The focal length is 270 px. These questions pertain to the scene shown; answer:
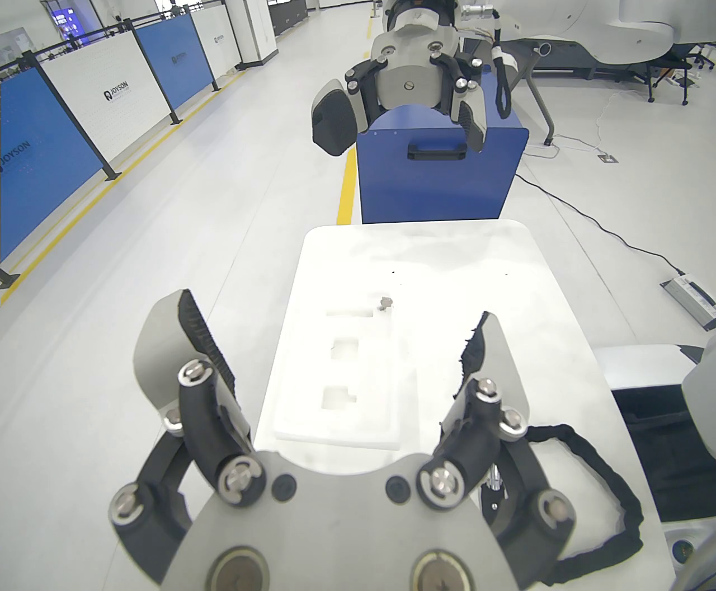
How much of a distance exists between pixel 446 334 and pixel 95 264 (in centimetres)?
234.6

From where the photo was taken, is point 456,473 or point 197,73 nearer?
point 456,473

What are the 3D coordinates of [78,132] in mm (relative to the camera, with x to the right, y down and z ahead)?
(-2509, -1593, 2311)

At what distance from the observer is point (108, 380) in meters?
1.215

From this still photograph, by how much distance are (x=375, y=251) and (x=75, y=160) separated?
3.313 metres

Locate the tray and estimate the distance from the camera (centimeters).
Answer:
[392,391], 42.6 centimeters

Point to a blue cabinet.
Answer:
(436, 179)

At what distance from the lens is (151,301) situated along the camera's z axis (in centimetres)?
150.7

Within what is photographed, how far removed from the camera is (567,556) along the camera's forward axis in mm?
300

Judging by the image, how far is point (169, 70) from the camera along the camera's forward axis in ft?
11.008

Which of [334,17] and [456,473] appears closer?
[456,473]

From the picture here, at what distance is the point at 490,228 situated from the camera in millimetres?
699

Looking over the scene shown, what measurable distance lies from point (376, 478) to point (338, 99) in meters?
0.273

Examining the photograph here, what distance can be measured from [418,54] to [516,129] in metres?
0.535

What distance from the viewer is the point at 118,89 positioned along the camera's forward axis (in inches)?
105.24

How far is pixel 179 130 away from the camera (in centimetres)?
331.9

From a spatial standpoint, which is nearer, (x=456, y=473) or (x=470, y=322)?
(x=456, y=473)

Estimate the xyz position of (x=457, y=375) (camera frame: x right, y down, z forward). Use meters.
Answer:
(0.204, 0.134, 0.472)

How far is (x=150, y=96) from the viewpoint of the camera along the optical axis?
3092 millimetres
